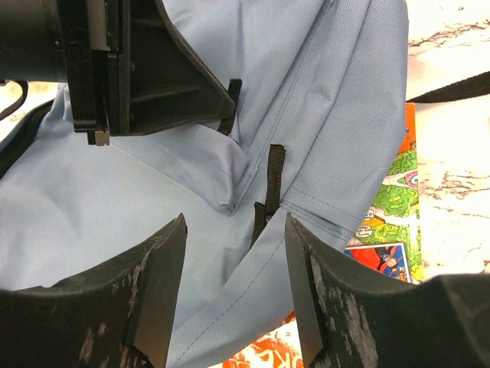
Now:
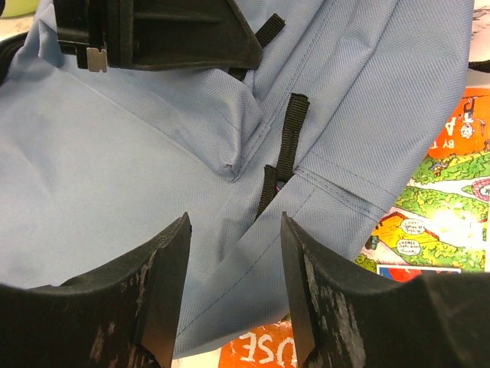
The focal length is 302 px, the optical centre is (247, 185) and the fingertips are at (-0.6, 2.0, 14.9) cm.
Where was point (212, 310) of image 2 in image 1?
[218, 322]
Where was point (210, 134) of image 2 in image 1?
[208, 178]
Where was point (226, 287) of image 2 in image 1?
[229, 304]
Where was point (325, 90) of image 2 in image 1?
[299, 136]
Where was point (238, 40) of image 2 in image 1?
[214, 100]
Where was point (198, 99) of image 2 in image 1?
[195, 151]
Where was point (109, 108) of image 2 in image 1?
[123, 158]
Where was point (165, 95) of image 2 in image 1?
[169, 146]
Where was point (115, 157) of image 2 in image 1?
[131, 200]
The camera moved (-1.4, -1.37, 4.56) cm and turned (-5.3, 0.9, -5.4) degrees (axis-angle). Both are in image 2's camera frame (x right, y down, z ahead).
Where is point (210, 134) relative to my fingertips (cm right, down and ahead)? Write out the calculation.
In image 1: (208, 178)
Lens distortion: too large to triangulate
Depth by eye ≈ 18.4 cm
Right of the camera = (x - centre x) · depth / focal length = (210 - 247) · 18.4 / 302 = -2.3 cm
Down from the camera = (y - centre y) · depth / focal length = (134 - 185) · 18.4 / 302 = -3.1 cm
Offset = (right, down, depth) - fingertips = (-2.3, -3.1, 18.4) - (-0.6, 2.0, 14.9) = (-1.7, -5.1, 3.5) cm
Is that point where the fingertips would close? no
